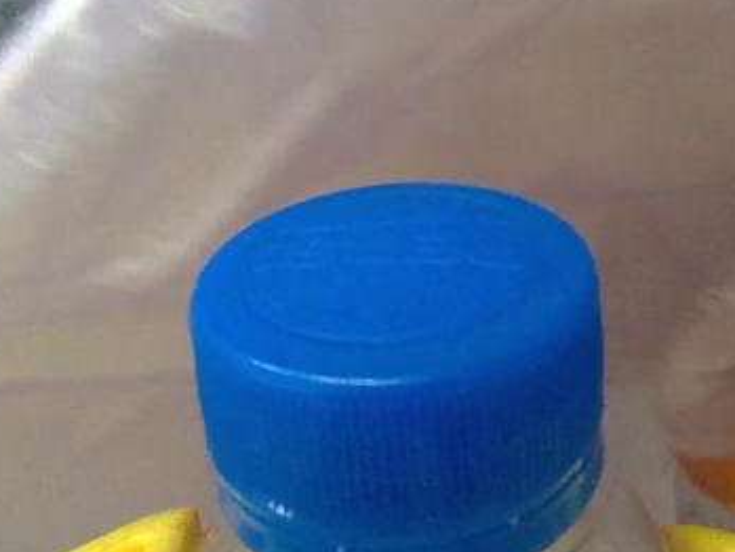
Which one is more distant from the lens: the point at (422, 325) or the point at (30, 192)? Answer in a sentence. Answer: The point at (30, 192) lies farther out.
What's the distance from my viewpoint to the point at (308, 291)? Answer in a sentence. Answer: I'd say 2.8 in.
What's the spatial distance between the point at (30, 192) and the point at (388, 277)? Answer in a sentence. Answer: They're about 1.9 in apart.
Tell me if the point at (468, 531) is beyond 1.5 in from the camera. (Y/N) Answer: Y.
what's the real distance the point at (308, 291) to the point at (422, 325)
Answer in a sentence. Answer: They're about 0.4 in apart.
